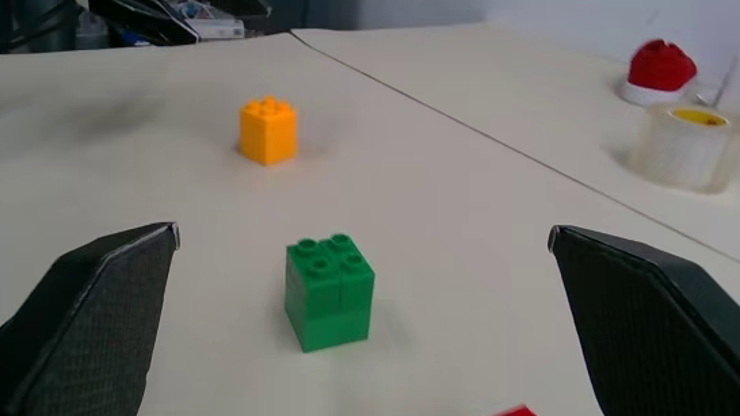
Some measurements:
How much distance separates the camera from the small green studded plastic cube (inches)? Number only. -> 8.7
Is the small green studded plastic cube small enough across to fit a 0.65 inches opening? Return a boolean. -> false
